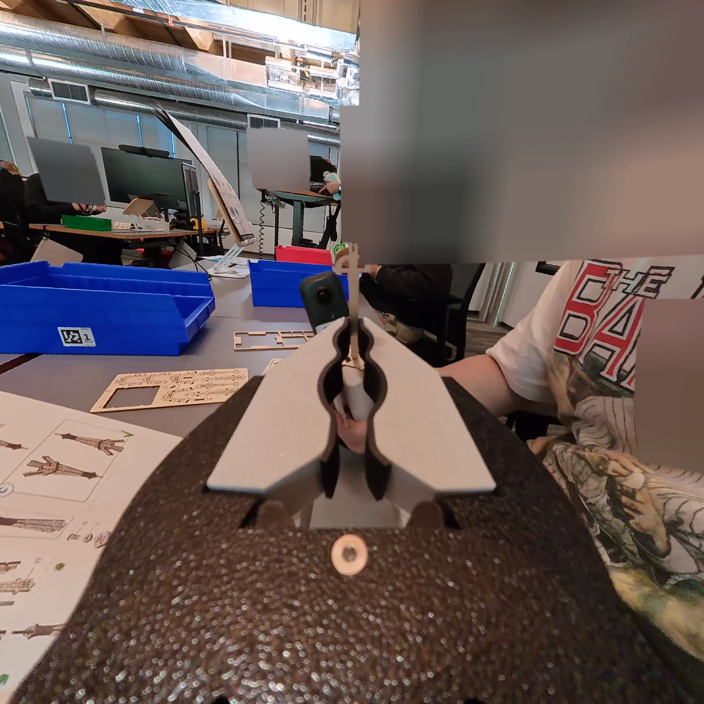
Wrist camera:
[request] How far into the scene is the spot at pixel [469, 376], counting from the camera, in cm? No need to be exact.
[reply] 42
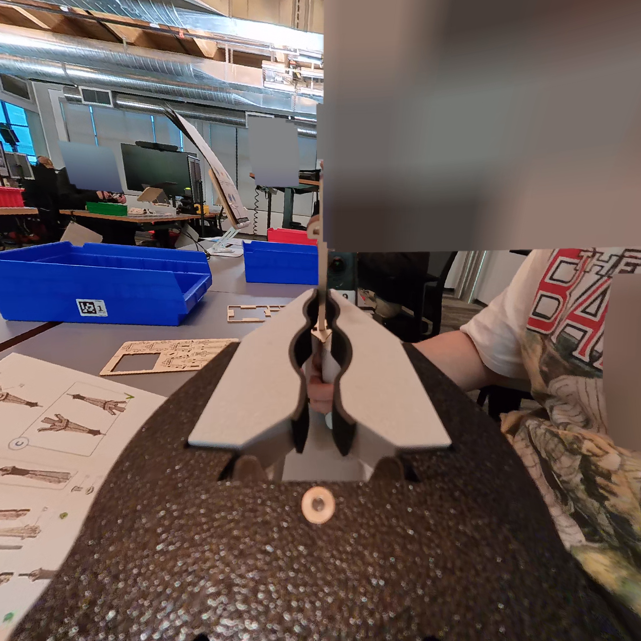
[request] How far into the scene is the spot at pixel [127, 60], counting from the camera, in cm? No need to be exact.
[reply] 434
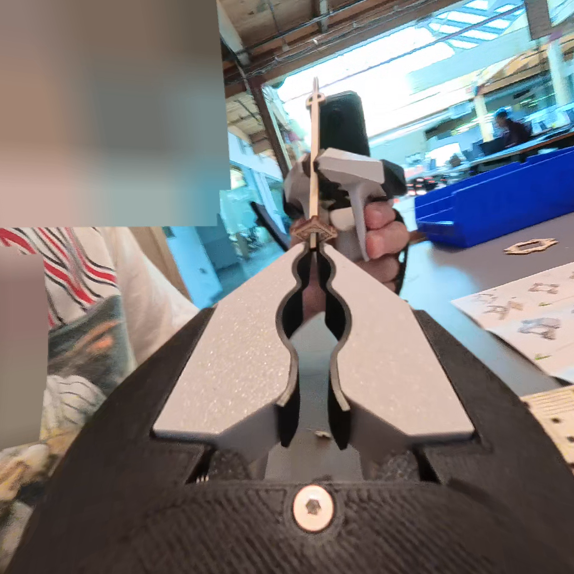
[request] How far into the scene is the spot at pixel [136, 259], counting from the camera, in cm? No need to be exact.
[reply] 40
